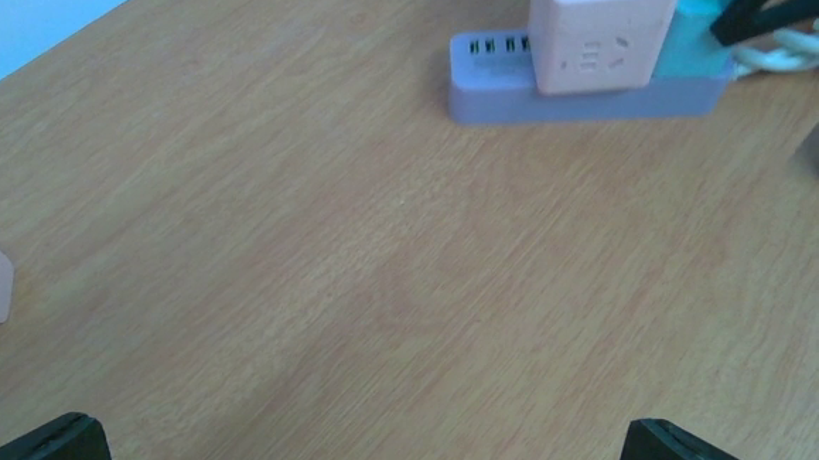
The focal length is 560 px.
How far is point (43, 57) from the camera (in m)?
0.426
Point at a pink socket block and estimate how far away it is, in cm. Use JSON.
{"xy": [600, 21], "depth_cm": 26.5}
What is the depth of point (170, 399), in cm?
27.2
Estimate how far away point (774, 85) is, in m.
0.338
